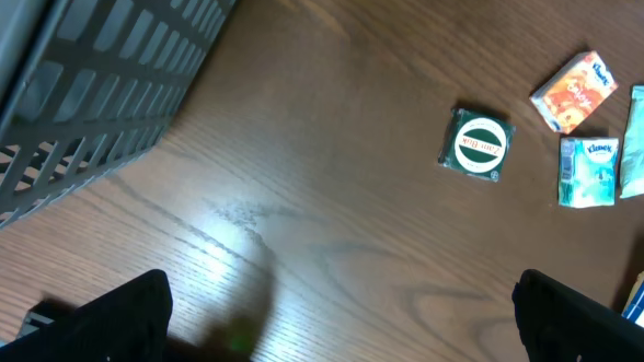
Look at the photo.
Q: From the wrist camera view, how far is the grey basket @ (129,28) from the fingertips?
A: 0.16 metres
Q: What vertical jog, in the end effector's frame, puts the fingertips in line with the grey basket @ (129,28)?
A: 0.06 metres up
